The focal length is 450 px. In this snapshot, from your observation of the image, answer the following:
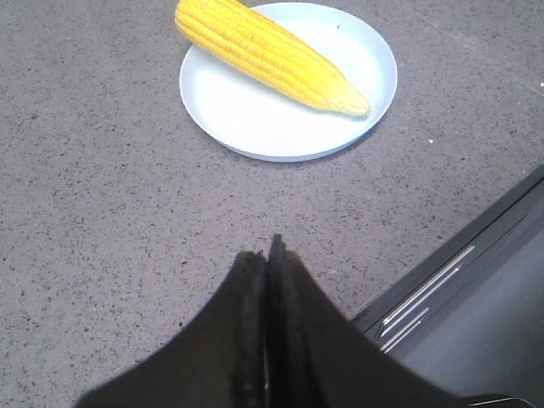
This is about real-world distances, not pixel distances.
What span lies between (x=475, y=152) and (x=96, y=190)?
0.29m

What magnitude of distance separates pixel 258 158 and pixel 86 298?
0.505 ft

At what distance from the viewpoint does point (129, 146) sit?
1.225 feet

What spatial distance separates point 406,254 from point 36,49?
0.39 meters

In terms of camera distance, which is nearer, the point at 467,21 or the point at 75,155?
the point at 75,155

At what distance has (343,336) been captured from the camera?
79 millimetres

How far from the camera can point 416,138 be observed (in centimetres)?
36.3

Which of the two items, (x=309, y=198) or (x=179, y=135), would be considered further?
(x=179, y=135)

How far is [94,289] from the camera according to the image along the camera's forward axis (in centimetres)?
31.1

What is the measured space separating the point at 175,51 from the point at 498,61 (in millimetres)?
296

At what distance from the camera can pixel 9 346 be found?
0.968 ft

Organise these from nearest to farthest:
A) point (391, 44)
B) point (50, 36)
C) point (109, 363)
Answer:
point (109, 363) < point (391, 44) < point (50, 36)

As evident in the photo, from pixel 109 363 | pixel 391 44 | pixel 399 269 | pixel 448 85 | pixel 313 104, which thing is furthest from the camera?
pixel 391 44

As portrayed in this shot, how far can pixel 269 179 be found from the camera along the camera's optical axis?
0.35 m

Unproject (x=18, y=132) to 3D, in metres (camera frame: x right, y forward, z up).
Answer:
(-0.216, 0.388, 0.061)

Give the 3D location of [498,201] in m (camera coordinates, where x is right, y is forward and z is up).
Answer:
(0.164, 0.334, 0.002)

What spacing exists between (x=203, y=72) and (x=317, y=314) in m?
0.35

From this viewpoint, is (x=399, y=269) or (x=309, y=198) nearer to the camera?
(x=399, y=269)

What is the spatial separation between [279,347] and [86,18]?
47.6cm

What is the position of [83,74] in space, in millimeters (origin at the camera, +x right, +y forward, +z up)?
(-176, 421, 121)

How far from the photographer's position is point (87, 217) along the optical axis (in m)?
0.34

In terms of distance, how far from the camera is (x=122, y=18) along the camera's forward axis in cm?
46.3

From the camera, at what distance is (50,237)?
33.4 centimetres
